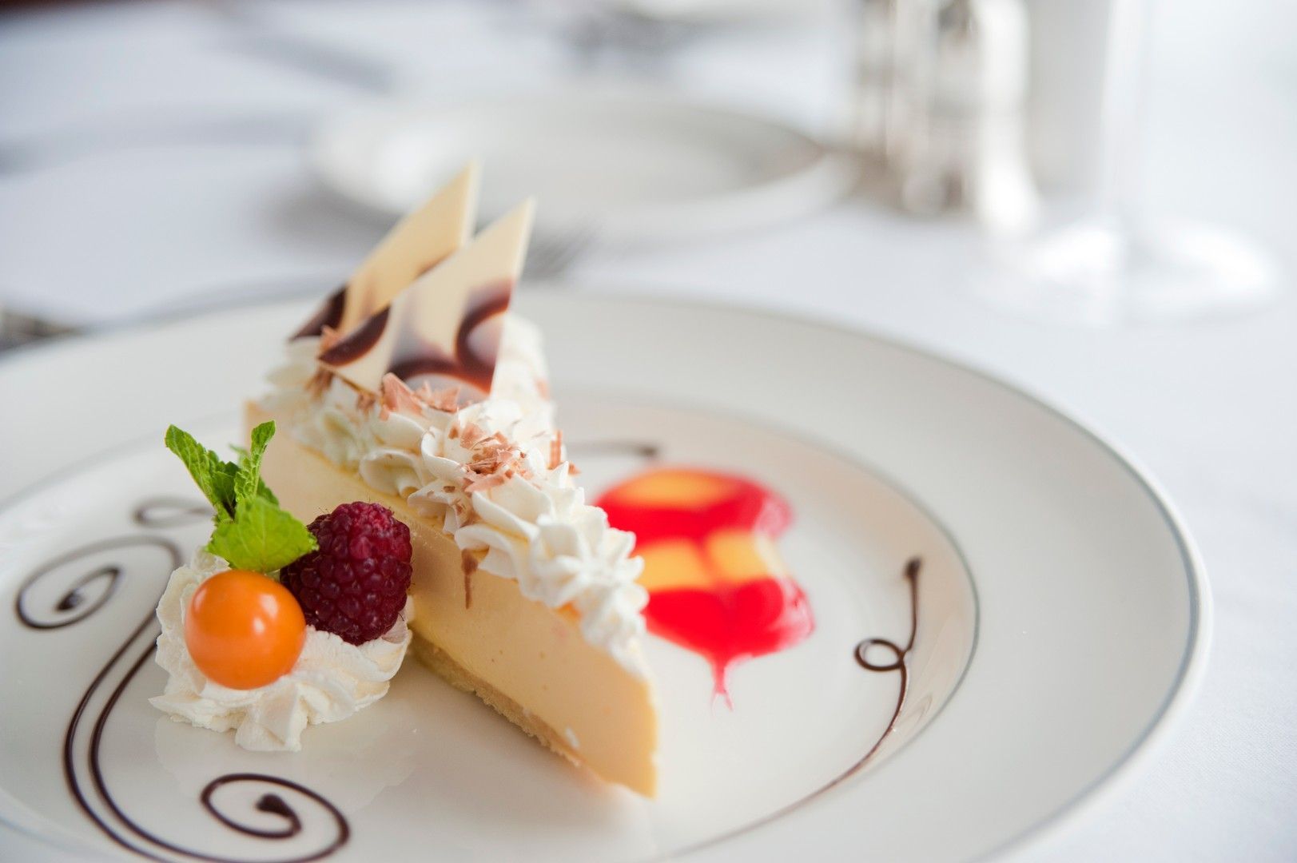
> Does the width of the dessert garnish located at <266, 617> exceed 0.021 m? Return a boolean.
True
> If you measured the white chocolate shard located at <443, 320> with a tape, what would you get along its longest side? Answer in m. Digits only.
0.047
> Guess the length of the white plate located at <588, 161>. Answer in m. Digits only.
0.158
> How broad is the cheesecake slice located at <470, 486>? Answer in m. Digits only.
0.049
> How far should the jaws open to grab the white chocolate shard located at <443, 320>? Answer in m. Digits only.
0.023
